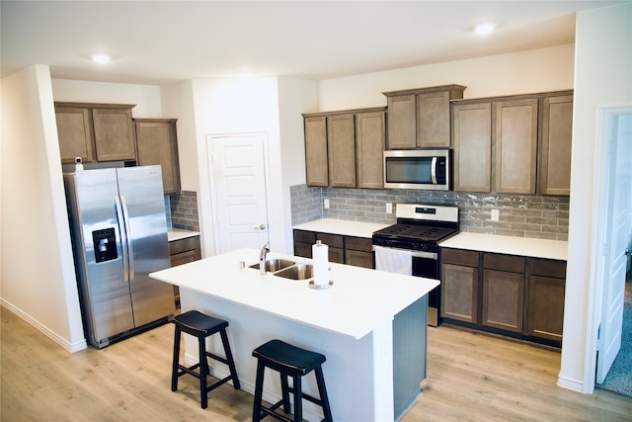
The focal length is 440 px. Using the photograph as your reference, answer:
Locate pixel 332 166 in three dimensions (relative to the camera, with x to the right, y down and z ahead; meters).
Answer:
(0.20, -0.54, 5.36)

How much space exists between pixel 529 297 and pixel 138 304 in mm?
3789

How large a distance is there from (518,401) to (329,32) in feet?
9.79

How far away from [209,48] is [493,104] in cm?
261

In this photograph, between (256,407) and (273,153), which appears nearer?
(256,407)

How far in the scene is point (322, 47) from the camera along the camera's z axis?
148 inches

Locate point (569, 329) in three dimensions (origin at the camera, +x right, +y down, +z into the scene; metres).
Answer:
(1.85, 0.87, 3.20)

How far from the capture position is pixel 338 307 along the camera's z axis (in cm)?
261

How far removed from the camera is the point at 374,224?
17.9 feet

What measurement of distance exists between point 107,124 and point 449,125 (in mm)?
3617

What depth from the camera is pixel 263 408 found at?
111 inches

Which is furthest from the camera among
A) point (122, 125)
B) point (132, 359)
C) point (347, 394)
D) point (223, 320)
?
point (122, 125)

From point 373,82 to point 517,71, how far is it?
161cm

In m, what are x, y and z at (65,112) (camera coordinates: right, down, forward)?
(-2.52, -0.99, 4.41)

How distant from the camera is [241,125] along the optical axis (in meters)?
5.20

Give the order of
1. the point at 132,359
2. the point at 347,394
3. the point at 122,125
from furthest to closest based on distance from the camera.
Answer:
the point at 122,125 > the point at 132,359 > the point at 347,394

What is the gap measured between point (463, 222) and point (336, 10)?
2859 mm

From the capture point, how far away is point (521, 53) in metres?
4.25

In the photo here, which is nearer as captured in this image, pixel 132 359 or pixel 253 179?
pixel 132 359

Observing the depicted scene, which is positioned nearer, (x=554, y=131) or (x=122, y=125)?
(x=554, y=131)

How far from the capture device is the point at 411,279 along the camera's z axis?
314cm

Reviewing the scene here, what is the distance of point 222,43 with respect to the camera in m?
3.46

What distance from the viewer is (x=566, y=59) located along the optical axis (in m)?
4.02
